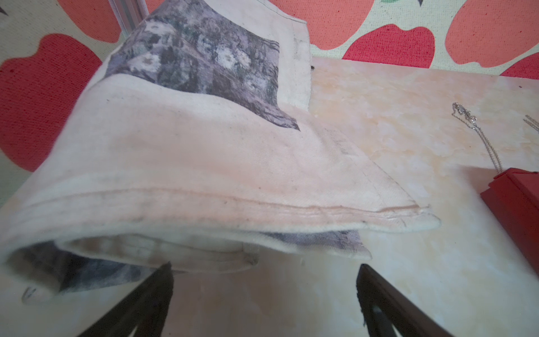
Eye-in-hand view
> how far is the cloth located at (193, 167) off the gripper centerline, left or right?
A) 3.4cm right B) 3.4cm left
B
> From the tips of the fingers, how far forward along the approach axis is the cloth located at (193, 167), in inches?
0.6in.
